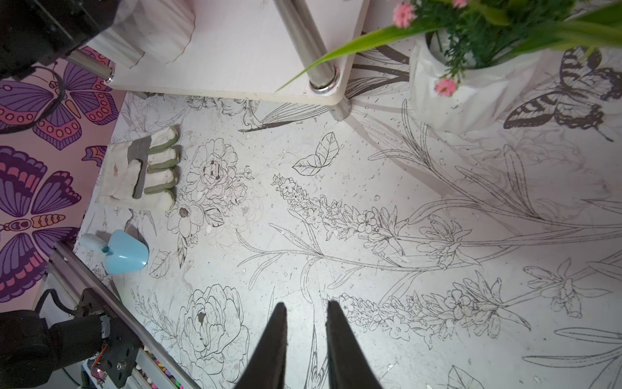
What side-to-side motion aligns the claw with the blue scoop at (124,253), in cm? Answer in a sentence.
Measured left/right from the fingertips, the blue scoop at (124,253) sits 31.9 cm to the left.
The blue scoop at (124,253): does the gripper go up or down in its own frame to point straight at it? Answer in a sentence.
In the tool frame, pointing straight at the blue scoop at (124,253) requires the gripper to move down.
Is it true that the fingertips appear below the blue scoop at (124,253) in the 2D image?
Yes.
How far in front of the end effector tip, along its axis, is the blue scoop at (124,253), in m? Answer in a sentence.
Counting only the direction the gripper points, the blue scoop at (124,253) is ahead of the jaw tips by 0.232 m.
